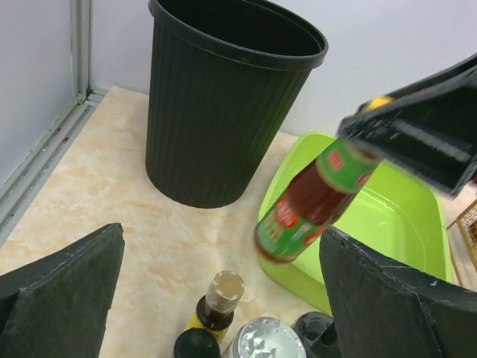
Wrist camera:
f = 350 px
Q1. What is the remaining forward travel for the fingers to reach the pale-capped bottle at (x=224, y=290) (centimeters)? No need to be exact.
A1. About 4 cm.

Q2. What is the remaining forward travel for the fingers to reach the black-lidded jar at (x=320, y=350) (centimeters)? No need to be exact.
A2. About 1 cm.

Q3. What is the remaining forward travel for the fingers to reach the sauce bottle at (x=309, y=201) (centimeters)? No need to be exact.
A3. About 9 cm.

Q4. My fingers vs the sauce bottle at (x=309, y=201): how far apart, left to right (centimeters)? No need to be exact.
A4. Maybe 7 cm right.

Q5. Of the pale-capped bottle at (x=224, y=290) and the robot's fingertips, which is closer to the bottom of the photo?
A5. The pale-capped bottle at (x=224, y=290) is closer to the bottom edge than the robot's fingertips.

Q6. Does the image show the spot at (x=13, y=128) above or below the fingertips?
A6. In the image, the spot at (x=13, y=128) is above the fingertips.

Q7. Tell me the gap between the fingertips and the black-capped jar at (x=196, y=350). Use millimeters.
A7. About 187 mm straight-line.

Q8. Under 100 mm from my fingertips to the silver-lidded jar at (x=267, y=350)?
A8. No

